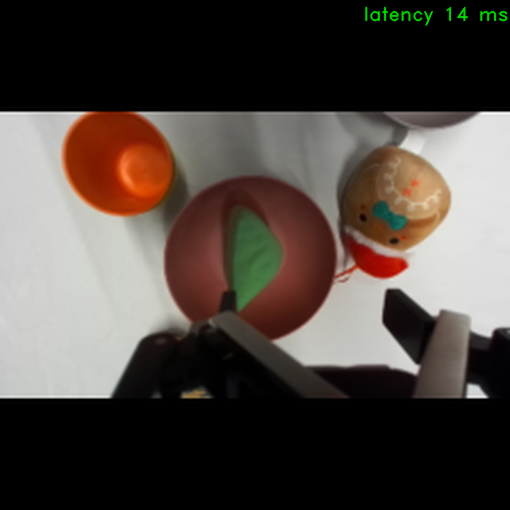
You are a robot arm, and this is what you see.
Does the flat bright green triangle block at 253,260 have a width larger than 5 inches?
no
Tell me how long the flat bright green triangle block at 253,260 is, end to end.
Looks like 3.8 inches.
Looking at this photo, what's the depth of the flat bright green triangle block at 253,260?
About 12.3 inches from the camera.
